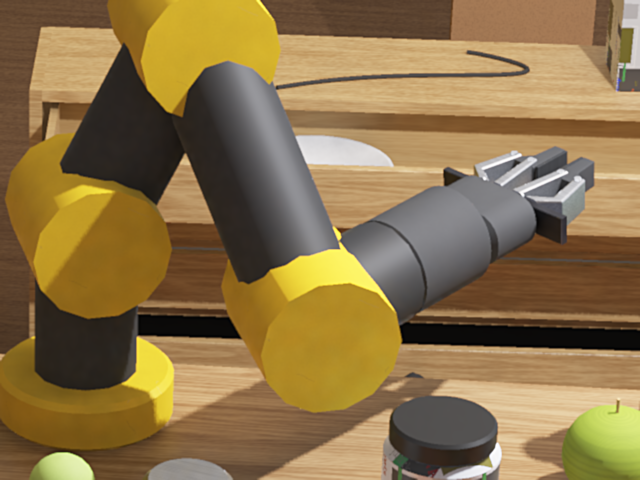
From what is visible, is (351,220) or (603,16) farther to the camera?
(603,16)

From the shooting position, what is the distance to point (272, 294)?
1836 mm

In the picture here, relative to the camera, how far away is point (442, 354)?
3.22m

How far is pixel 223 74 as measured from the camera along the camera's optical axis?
187.2cm

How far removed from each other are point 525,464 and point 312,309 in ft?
0.76

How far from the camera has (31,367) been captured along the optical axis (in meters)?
1.99

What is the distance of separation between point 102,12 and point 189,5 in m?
2.72

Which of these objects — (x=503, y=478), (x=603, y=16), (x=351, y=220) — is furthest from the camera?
(x=603, y=16)

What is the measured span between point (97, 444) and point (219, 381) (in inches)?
5.28

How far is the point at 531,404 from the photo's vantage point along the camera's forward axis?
204.9cm

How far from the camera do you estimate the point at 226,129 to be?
6.122 feet

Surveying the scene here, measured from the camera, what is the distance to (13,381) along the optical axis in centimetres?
197.3

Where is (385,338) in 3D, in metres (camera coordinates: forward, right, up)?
(1.846, 0.041, -0.062)

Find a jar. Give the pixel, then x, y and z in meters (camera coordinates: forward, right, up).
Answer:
(441, 441), at (1.710, 0.071, -0.117)

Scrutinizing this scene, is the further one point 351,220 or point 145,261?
point 351,220

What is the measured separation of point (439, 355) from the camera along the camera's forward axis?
10.564 feet

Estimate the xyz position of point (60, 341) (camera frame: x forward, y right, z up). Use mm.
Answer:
(1953, -172, -67)

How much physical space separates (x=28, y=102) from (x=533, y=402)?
2.26 metres
